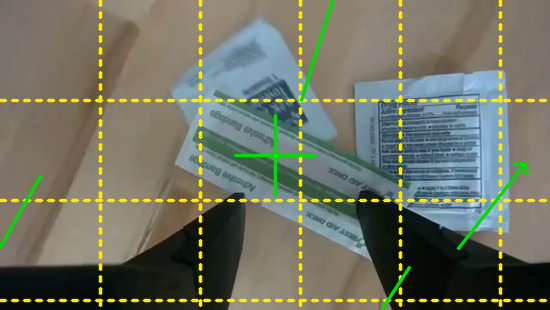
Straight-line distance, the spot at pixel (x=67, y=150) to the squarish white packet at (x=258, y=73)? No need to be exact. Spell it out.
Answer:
Nine centimetres.
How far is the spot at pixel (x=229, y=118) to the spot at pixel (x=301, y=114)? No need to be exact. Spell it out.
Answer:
Three centimetres.
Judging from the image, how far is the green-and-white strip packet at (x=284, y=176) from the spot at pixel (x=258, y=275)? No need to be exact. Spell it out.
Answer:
Four centimetres.
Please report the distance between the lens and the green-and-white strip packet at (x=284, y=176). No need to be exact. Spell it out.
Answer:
Eleven centimetres.
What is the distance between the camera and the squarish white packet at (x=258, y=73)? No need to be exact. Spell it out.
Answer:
Eleven centimetres.
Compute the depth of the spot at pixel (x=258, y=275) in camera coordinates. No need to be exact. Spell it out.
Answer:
Twelve centimetres.
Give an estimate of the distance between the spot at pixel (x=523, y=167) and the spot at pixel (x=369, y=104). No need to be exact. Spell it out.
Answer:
Six centimetres.
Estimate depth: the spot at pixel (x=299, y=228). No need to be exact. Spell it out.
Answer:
Eleven centimetres.
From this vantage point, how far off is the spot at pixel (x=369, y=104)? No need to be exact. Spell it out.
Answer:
Eleven centimetres.
